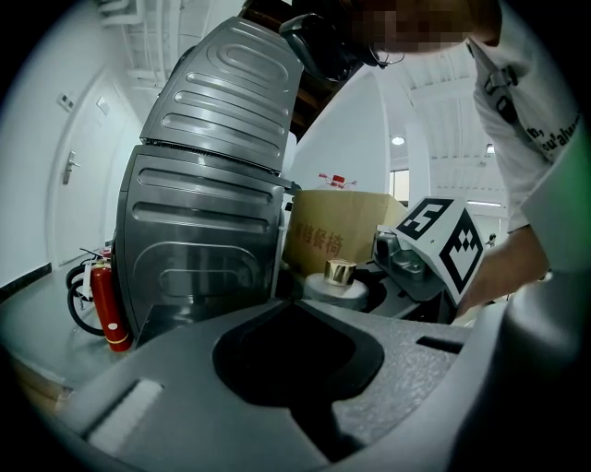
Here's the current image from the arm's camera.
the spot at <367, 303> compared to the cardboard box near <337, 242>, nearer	The spot at <367, 303>
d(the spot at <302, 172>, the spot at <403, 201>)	588.4 cm
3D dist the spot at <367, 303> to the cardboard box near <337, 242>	43.6 cm
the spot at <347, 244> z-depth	50.9 cm
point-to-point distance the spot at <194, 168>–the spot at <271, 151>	25.3 cm
